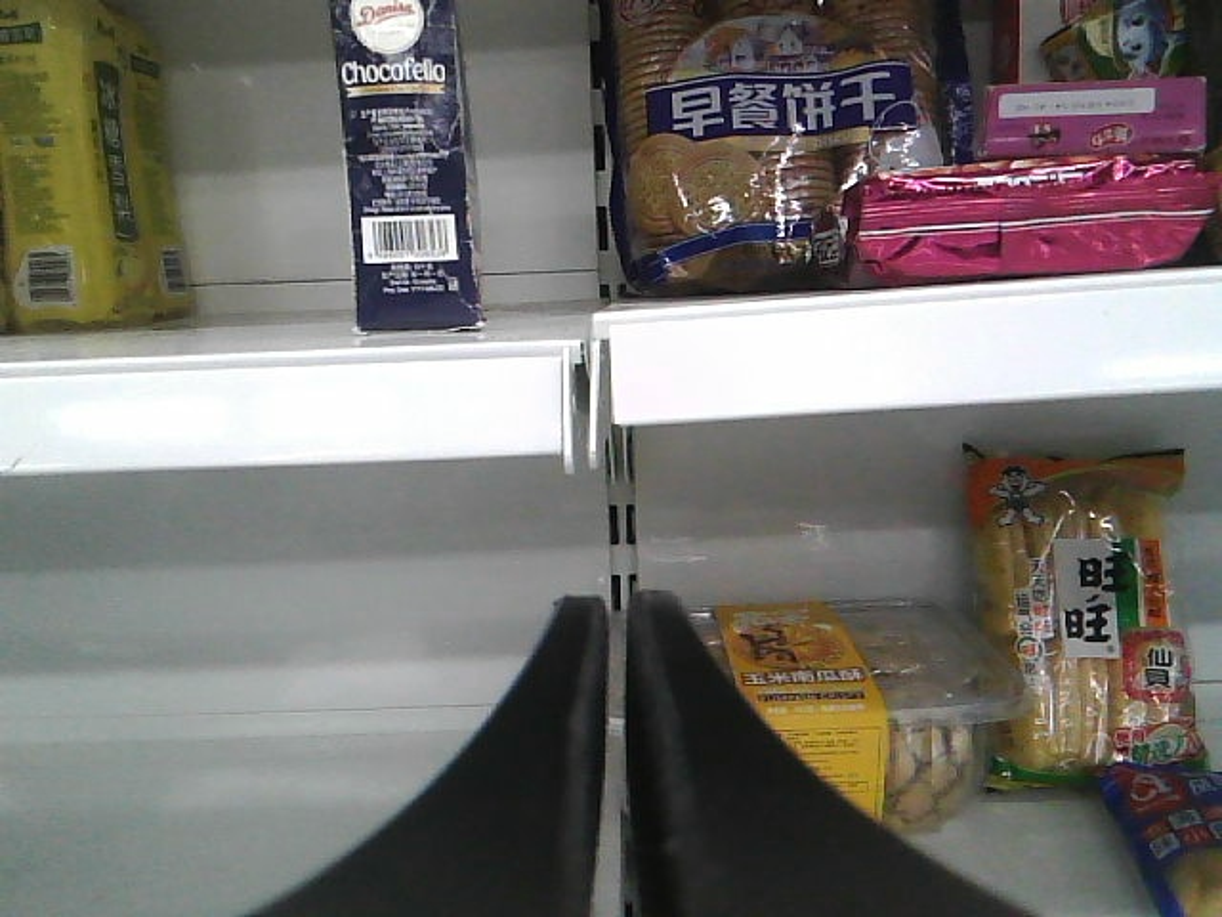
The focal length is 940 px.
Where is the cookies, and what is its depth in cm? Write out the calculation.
Pixel: (405, 165)
Endpoints: (347, 169), (467, 159)
Size in pixels = √((467 - 347)² + (169 - 159)²) = 120 px
Real size ≈ 4.0 cm
Distance from the camera = focal length · real size / size in pixels = 940 · 4.0 / 120 = 31.3 cm
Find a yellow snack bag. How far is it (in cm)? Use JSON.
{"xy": [1081, 614], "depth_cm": 56.3}
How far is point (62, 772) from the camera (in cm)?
64.4
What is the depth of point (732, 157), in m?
0.495
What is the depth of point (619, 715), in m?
0.492
